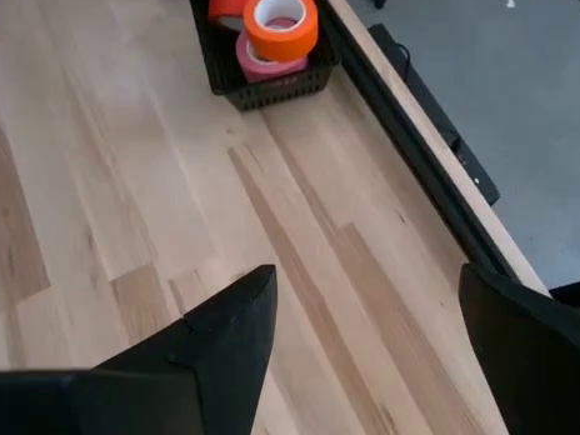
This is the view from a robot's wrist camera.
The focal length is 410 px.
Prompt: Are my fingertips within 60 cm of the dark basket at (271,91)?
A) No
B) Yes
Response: B

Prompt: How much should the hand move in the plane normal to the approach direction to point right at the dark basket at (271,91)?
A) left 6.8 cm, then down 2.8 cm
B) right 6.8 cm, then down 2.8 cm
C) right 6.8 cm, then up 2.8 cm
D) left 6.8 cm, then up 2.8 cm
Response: D

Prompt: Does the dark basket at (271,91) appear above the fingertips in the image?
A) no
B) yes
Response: B

